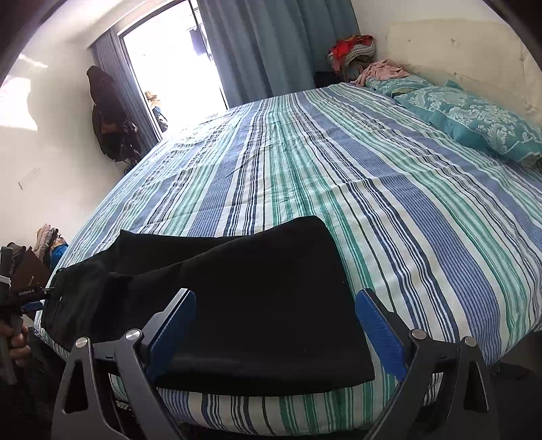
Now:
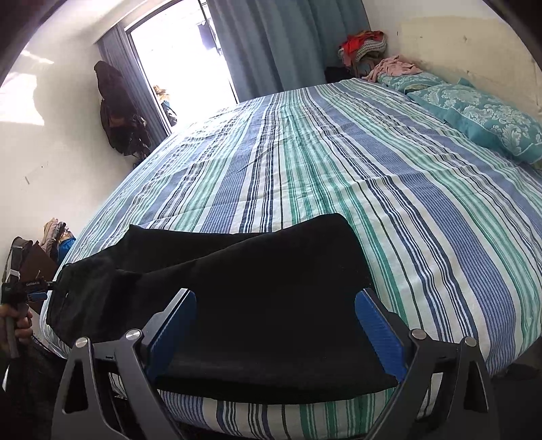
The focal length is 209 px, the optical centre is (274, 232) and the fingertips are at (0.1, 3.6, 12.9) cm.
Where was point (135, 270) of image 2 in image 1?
[127, 273]
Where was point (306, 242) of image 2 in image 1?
[287, 243]
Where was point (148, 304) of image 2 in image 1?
[140, 307]
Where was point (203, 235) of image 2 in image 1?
[189, 239]
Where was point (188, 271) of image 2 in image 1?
[178, 273]
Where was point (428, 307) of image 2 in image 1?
[404, 304]
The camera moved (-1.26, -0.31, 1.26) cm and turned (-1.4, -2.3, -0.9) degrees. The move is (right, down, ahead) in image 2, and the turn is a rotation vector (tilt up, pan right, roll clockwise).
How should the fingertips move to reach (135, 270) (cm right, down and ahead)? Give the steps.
Same point in image 1: (127, 273)
Lens distortion: too large to triangulate
Depth by eye ≈ 25.4 cm
Right of the camera ≈ -20.4 cm
Down from the camera ≈ 5.6 cm
From the fingertips = (right, down, depth) - fingertips = (-20.4, 5.6, 25.4) - (0.1, 3.6, 12.9) = (-20.5, 2.0, 12.5) cm
Between the fingers? no
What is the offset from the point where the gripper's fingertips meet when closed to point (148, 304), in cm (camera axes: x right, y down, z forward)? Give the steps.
Same point in image 1: (140, 307)
Lens distortion: too large to triangulate
Depth by eye ≈ 20.8 cm
Right of the camera ≈ -15.2 cm
Down from the camera ≈ 8.7 cm
From the fingertips = (right, down, depth) - fingertips = (-15.2, 8.7, 20.8) - (0.1, 3.6, 12.9) = (-15.3, 5.1, 7.9) cm
Between the fingers? no
